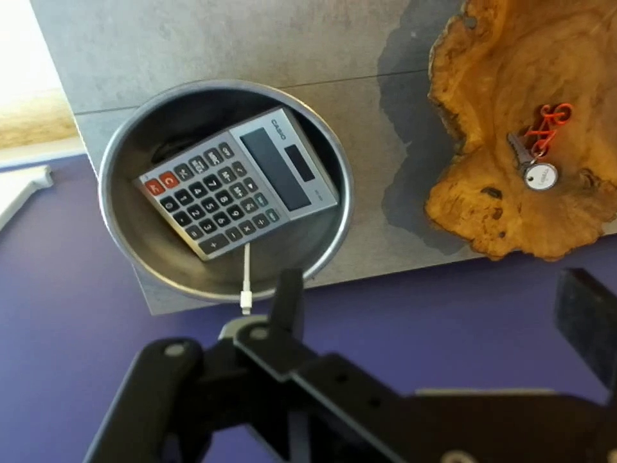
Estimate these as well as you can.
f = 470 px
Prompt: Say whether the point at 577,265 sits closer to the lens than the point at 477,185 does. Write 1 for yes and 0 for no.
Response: 0

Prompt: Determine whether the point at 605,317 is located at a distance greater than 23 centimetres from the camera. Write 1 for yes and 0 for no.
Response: 0

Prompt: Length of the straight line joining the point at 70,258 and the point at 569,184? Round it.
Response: Approximately 66 centimetres.

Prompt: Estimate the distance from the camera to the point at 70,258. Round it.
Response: Approximately 71 centimetres.

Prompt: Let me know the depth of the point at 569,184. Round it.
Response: Approximately 46 centimetres.

